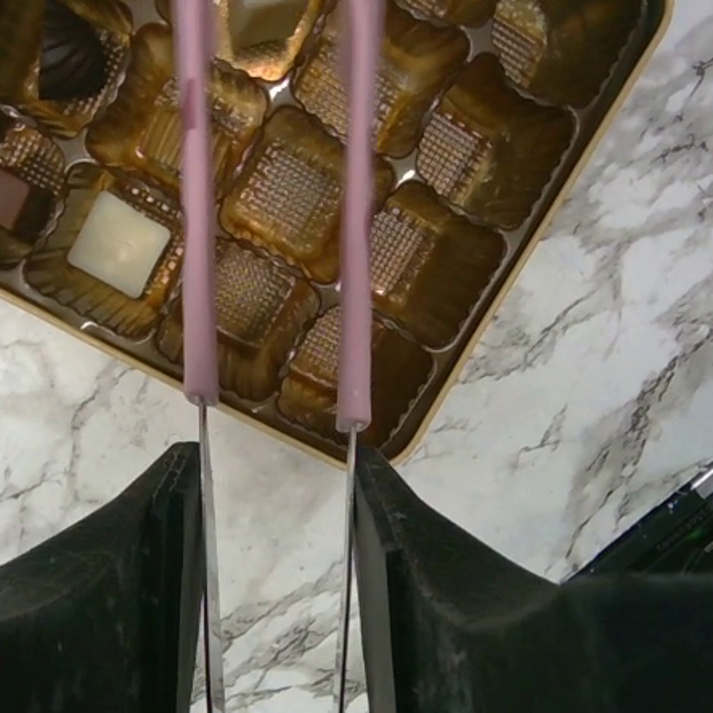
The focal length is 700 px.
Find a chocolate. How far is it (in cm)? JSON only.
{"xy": [71, 44], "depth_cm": 21.4}
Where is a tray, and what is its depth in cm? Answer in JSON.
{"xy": [477, 140], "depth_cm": 25.3}
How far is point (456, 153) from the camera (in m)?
0.25
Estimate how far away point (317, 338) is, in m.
0.27
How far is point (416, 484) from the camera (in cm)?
29.2
